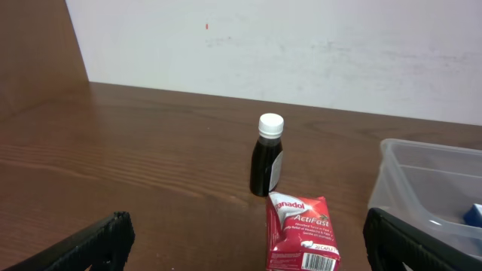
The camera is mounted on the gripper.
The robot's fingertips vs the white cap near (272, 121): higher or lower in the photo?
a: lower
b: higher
a

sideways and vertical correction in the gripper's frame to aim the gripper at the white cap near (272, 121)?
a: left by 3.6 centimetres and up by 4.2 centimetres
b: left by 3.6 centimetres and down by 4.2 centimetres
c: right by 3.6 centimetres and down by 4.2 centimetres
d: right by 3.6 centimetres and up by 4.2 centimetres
c

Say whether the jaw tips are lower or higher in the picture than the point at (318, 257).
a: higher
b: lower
a

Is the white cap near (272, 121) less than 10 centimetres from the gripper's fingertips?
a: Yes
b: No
b

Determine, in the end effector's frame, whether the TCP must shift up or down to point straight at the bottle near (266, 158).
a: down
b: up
a

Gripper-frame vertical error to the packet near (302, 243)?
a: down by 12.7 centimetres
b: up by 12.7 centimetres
a

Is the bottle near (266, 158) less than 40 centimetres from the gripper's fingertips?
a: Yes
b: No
a

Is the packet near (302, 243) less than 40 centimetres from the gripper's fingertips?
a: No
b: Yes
b

